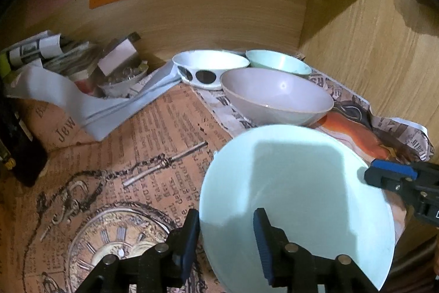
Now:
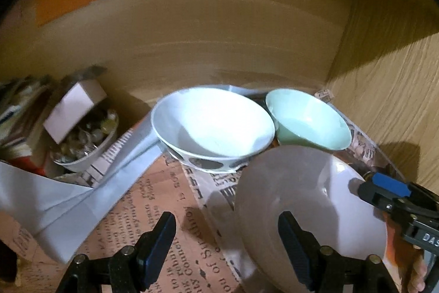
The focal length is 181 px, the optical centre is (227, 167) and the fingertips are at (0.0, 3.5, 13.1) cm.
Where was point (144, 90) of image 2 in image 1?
[164, 52]
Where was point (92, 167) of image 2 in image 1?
[130, 89]
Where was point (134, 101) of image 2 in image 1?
[156, 60]
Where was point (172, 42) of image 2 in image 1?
[183, 22]
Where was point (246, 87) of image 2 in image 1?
[234, 51]
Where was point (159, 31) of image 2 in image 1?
[174, 15]
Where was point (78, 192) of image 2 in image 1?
[118, 102]
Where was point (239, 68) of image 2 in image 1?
[229, 38]
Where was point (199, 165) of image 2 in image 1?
[202, 80]
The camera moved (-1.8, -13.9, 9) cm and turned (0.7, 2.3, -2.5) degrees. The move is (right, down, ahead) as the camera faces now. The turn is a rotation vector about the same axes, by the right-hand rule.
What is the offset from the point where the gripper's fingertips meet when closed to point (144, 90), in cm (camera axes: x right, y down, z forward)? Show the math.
In image 1: (164, 52)
Lens distortion: too large to triangulate
Depth by eye ≈ 22.6 cm
Right of the camera ≈ -12.0 cm
Down from the camera ≈ -11.1 cm
From the fingertips = (right, down, depth) − fingertips = (-12.0, -11.1, 22.6) − (0.0, 3.5, 13.1) = (-12.0, -14.6, 9.5) cm
Would the fingertips close on that exact spot? no
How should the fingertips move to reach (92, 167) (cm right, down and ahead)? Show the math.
In image 1: (130, 89)
Lens distortion: too large to triangulate
Depth by eye ≈ 16.1 cm
Right of the camera ≈ -15.3 cm
Down from the camera ≈ 0.0 cm
From the fingertips = (right, down, depth) − fingertips = (-15.3, 0.0, 16.1) − (0.0, 3.5, 13.1) = (-15.3, -3.5, 3.0) cm
Would the fingertips close on that exact spot? no
